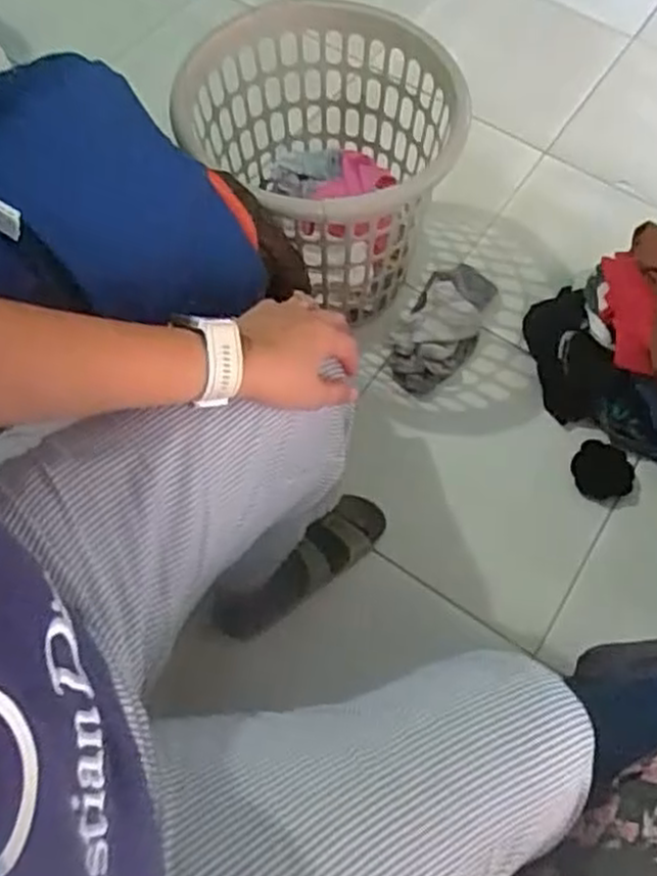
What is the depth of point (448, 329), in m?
1.20
